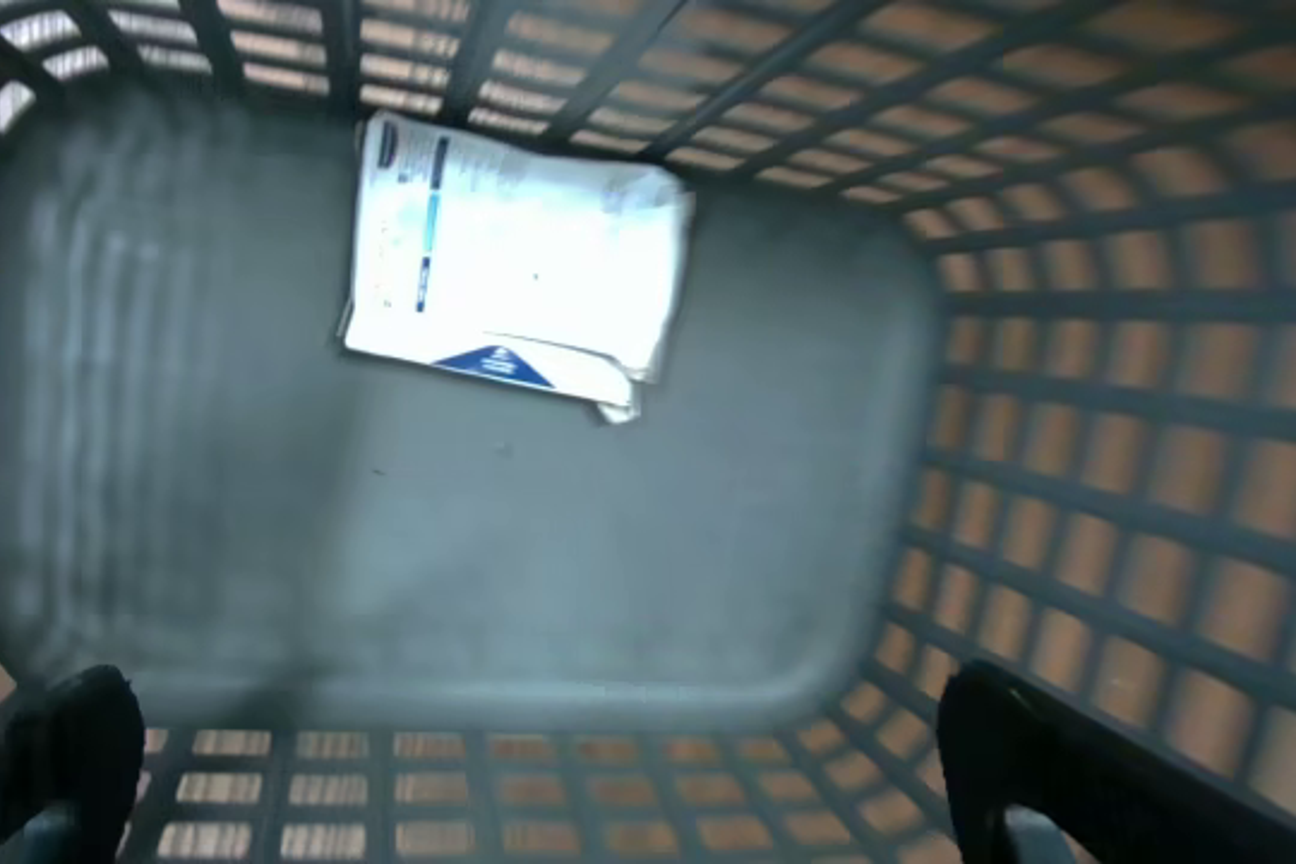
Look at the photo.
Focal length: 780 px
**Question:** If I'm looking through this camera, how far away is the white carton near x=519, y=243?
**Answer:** That's 27.2 cm.

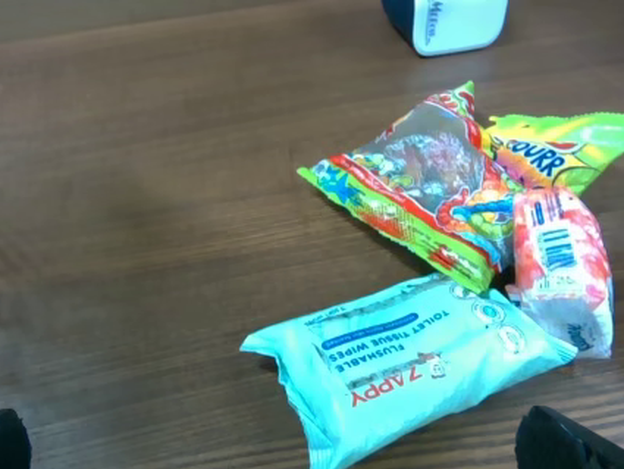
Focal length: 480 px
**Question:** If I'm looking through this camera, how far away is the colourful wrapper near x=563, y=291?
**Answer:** That's 21.1 cm.

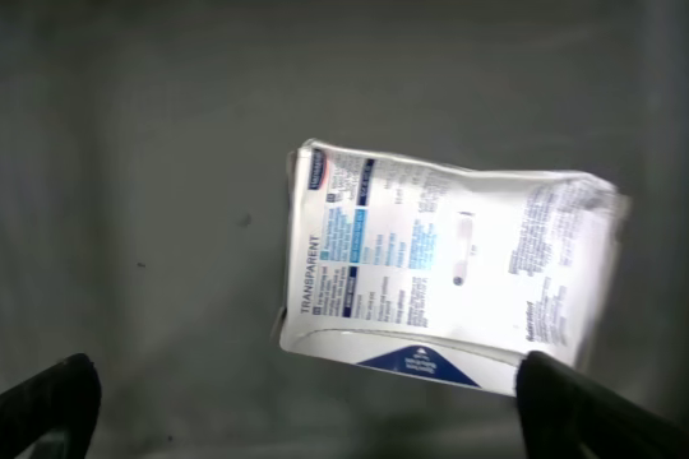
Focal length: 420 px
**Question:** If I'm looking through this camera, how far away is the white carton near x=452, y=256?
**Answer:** That's 16.4 cm.

